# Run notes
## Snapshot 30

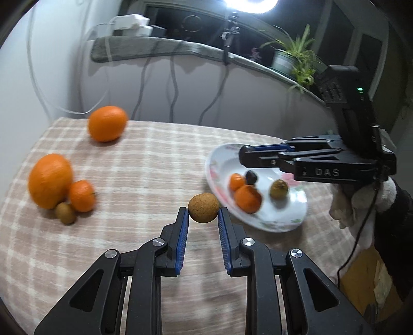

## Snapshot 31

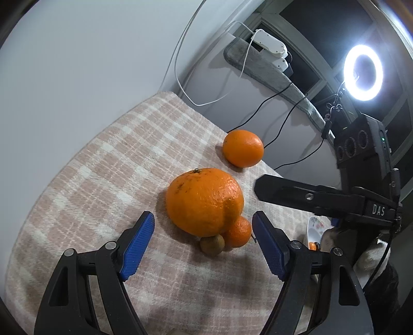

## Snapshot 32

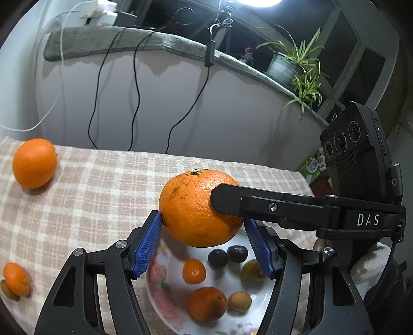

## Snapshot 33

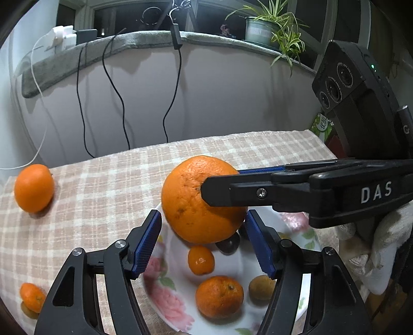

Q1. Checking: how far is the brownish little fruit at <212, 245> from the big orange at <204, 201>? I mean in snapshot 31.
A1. 0.05 metres

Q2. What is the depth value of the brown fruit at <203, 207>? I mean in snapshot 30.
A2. 0.12 metres

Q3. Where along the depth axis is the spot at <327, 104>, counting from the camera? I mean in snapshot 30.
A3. 0.14 metres

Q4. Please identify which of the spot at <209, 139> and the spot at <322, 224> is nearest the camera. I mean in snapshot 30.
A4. the spot at <322, 224>

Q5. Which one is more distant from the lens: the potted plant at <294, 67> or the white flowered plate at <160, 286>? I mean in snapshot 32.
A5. the potted plant

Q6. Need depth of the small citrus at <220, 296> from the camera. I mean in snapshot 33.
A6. 0.09 metres

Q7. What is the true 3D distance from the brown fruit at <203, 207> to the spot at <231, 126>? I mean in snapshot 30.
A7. 0.53 metres

